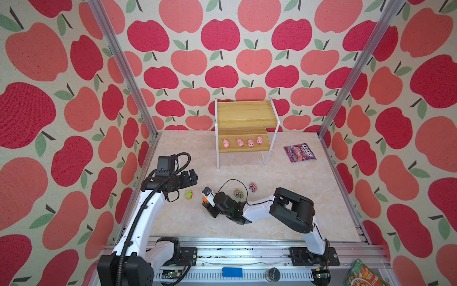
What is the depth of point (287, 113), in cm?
116.0
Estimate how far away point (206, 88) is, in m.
1.027
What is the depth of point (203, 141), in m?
1.200
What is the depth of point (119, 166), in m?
0.876
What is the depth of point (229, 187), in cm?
98.3
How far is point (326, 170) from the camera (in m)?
1.044
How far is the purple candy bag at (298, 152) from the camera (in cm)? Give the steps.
Edges: (286, 154), (311, 151)
Actual span ≈ 15.8 cm
Span in the image = sqrt((311 - 286)^2 + (154 - 151)^2) = 25 px
Focal length ≈ 170 px
Depth = focal length * actual span / span in the image = 170 * 15.8 / 25 = 107.4 cm
